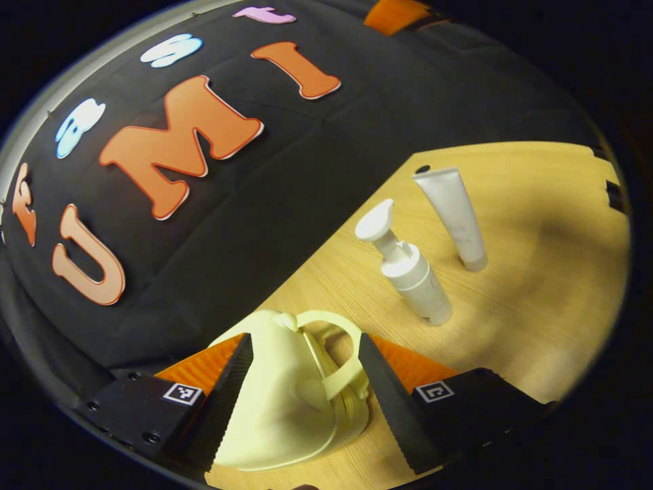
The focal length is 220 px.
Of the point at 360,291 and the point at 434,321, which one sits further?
the point at 360,291

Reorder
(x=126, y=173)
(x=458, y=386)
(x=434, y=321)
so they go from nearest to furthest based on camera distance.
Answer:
(x=458, y=386), (x=434, y=321), (x=126, y=173)

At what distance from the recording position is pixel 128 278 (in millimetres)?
438

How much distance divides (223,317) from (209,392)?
66.6 centimetres

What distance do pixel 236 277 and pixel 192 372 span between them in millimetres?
565

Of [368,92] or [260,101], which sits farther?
[368,92]

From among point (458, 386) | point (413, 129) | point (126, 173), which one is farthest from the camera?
point (413, 129)

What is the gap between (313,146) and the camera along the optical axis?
0.575m

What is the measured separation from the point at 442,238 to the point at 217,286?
0.607m

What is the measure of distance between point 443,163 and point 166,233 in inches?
33.08

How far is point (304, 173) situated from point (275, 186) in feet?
0.316

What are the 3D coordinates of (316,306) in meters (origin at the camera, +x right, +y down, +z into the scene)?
(-0.021, 0.162, 0.488)

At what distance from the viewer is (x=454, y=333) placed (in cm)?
23.5

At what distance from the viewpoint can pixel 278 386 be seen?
16.1 centimetres

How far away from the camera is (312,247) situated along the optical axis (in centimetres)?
67.9

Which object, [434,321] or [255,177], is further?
[255,177]

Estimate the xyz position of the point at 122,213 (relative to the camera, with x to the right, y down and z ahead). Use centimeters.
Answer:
(-54.3, -10.3, 38.8)

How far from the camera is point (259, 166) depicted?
532 millimetres

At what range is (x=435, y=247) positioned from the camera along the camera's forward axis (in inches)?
14.94

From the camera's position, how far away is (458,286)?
28.6 cm

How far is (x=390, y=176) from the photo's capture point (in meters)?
0.707

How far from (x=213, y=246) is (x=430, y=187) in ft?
1.771

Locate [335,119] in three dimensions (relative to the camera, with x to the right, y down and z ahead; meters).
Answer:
(0.039, -0.437, 0.568)
